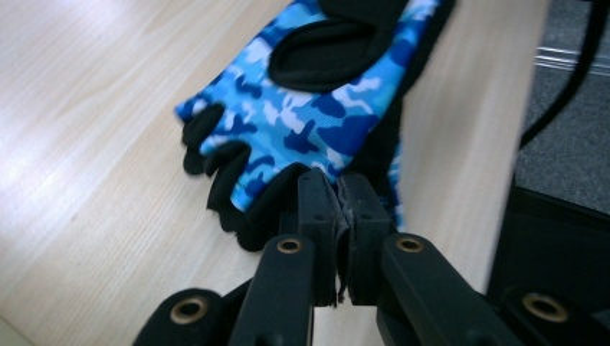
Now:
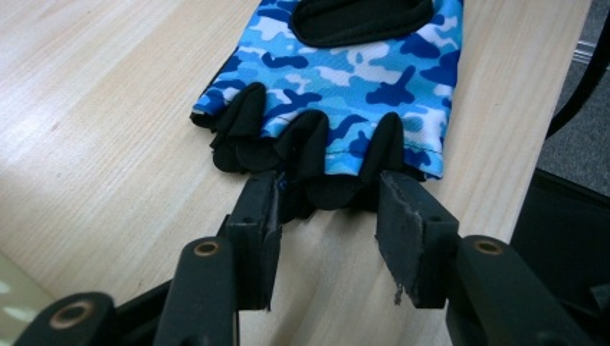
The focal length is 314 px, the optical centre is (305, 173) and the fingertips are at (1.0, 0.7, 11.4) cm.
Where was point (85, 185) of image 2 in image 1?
[102, 272]
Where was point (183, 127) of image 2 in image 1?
[184, 211]
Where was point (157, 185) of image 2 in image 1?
[166, 266]
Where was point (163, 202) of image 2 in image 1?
[171, 283]
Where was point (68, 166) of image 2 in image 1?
[86, 255]
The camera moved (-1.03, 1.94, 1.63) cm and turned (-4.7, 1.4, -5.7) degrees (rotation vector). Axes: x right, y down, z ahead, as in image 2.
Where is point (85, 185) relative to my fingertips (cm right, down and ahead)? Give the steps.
In image 1: (102, 272)
Lens distortion: small
Without the rotation = (102, 272) rotated by (4.7, -1.4, 5.7) degrees = (88, 225)
Parallax in y = 225 − 185 = 40 px
Pixels from centre = 225 − 173 = 52 px
Depth = (focal length × move down − pixels from centre × move ahead) / parallax = (314 × 1.94 − 52 × 1.63) / 40 = (609.16 − 84.76) / 40 = 524.4 / 40 = 13.1 cm
Right of the camera = (x − centre x) × depth / focal length = (85 − 305) × 13.1 / 314 = -9.2 cm
Down from the camera = (y − centre y) × depth / focal length = (185 − 173) × 13.1 / 314 = 0.5 cm
Offset = (right, down, depth) − fingertips = (-9.2, 0.5, 13.1) − (1.0, 0.7, 11.4) = (-10.2, -0.2, 1.7) cm
Would the fingertips close on that exact spot? no
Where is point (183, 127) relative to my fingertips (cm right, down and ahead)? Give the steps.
In image 1: (184, 211)
Lens distortion: small
Without the rotation = (184, 211) rotated by (4.7, -1.4, 5.7) degrees = (174, 173)
Parallax in y = 173 − 127 = 46 px
Pixels from centre = 173 − 173 = 0 px
Depth = (focal length × move down − pixels from centre × move ahead) / parallax = (314 × 1.94 − 0 × 1.63) / 46 = (609.16 − 0) / 46 = 609.16 / 46 = 13.2 cm
Right of the camera = (x − centre x) × depth / focal length = (183 − 305) × 13.2 / 314 = -5.1 cm
Down from the camera = (y − centre y) × depth / focal length = (127 − 173) × 13.2 / 314 = -1.9 cm
Offset = (right, down, depth) − fingertips = (-5.1, -1.9, 13.2) − (1.0, 0.7, 11.4) = (-6.1, -2.6, 1.8) cm
Would the fingertips close on that exact spot? no
